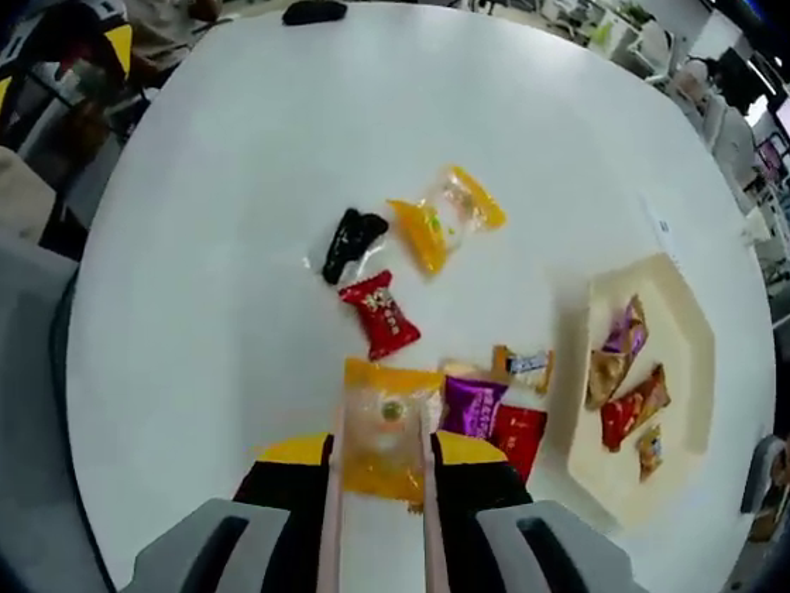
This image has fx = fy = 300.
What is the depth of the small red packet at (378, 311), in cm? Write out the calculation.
Actual size ≈ 4.3 cm
Endpoints: (362, 279), (398, 350)
Apparent size = sqrt((398 - 362)^2 + (350 - 279)^2) = 80 px
Distance from the camera = focal length * actual size / apparent size = 300 * 4.3 / 80 = 16.1 cm
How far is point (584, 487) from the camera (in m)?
0.139
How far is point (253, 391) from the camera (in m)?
0.153
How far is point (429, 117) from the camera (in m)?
0.225
